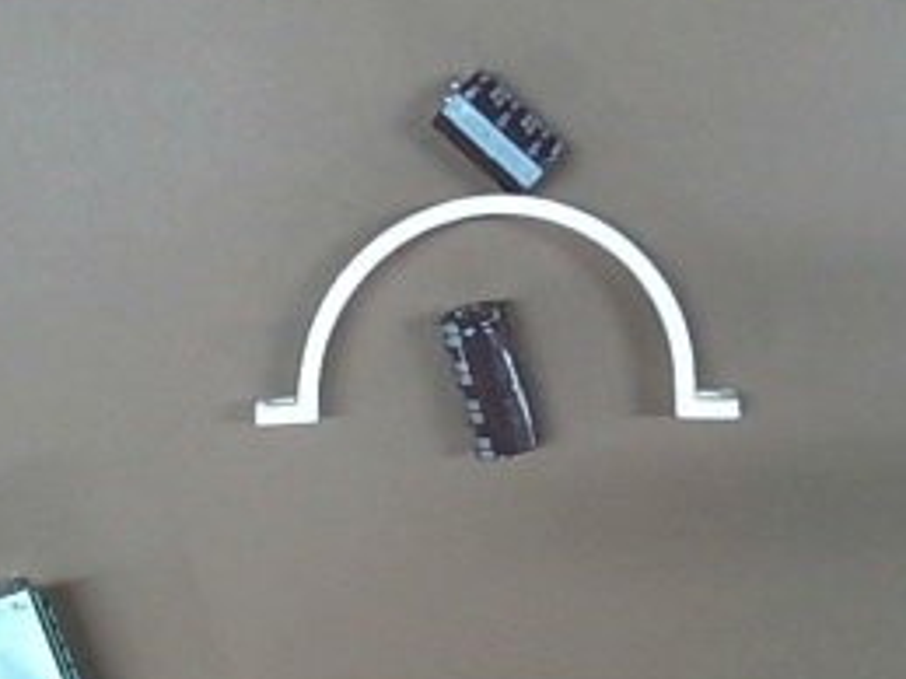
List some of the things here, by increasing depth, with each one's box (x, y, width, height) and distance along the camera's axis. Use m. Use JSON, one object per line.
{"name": "black capacitor", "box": [434, 70, 129, 122], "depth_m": 0.531}
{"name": "white plastic arch", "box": [255, 192, 487, 235], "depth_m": 0.554}
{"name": "black capacitor", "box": [441, 301, 98, 161], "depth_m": 0.557}

